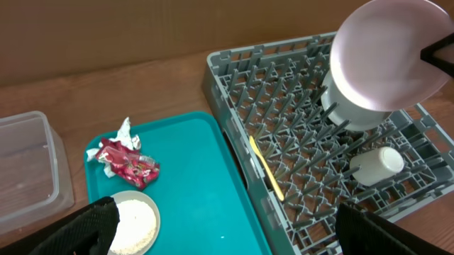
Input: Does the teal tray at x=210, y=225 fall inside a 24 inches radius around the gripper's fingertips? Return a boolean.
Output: True
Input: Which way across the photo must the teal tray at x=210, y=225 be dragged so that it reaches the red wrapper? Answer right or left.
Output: left
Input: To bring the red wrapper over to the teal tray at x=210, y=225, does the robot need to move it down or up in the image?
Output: down
